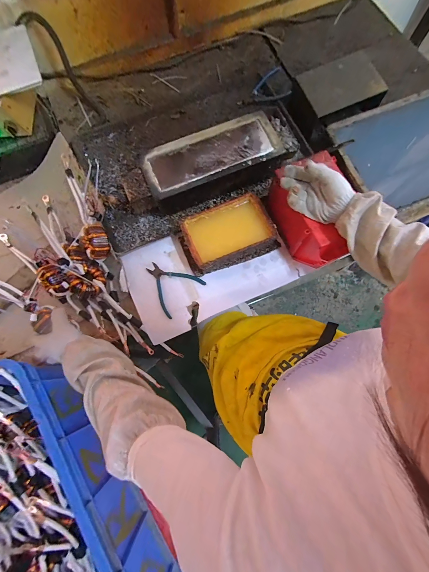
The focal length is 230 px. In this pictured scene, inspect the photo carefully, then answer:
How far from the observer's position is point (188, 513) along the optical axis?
16.9cm

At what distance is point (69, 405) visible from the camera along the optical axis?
482 mm

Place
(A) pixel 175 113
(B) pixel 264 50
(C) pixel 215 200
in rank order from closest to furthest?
(C) pixel 215 200 < (A) pixel 175 113 < (B) pixel 264 50

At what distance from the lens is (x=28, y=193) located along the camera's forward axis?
0.695 m

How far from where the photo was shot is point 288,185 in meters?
0.487

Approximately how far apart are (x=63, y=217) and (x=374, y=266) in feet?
2.544

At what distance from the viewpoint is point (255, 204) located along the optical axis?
23.18 inches

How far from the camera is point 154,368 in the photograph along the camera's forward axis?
1017mm

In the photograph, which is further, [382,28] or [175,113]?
[382,28]

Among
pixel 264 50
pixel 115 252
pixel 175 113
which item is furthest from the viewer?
pixel 264 50

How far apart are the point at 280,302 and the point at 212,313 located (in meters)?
0.929

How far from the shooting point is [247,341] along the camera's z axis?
22.11 inches

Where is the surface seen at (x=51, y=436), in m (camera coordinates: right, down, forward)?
(-0.290, 0.271, 0.389)

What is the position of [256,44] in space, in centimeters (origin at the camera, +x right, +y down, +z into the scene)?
(13.8, -77.7, 83.9)

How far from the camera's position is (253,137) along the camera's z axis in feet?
2.037

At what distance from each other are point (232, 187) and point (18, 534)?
3.049 ft

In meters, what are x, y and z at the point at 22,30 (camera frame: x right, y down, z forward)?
(-0.487, -0.639, 0.656)

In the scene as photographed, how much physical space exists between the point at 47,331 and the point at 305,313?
1.267m

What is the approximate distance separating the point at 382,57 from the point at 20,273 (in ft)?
4.264

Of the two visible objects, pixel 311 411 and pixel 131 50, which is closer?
pixel 311 411

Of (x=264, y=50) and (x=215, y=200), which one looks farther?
(x=264, y=50)

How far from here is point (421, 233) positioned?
381mm

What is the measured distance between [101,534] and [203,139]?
0.840 meters
